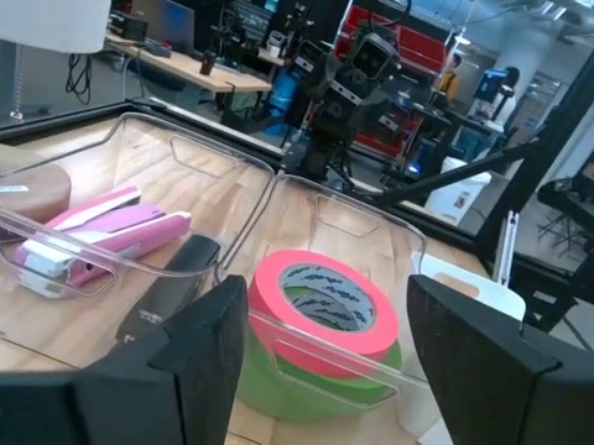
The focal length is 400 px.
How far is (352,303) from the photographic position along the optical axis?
1.056 feet

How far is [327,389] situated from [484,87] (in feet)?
16.047

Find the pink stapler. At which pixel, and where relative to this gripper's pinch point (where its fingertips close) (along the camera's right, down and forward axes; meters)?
(105,229), offset (-0.188, -0.014, 0.262)

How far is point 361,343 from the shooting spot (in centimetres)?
27.4

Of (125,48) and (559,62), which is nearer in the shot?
(125,48)

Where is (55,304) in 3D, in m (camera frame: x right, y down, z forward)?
(-0.179, 0.061, 0.292)

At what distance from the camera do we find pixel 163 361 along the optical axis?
6.0 cm

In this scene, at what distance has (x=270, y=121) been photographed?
3422 millimetres

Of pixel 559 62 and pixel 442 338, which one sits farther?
pixel 559 62

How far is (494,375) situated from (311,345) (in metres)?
0.194

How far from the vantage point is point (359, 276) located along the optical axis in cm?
34.2

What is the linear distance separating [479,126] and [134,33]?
3.626 m

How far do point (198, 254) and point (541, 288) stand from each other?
754 millimetres

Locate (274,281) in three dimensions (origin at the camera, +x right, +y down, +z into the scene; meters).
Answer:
(-0.017, 0.044, 0.300)

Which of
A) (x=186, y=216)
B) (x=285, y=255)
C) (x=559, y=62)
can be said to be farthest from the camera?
(x=559, y=62)

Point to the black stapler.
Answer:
[170,283]

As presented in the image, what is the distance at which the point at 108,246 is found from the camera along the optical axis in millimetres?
349

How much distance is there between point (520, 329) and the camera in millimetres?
74

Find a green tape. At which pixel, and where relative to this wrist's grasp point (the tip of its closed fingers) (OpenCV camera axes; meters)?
(291, 377), offset (-0.013, 0.086, 0.164)

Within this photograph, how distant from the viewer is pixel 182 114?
85.0 cm
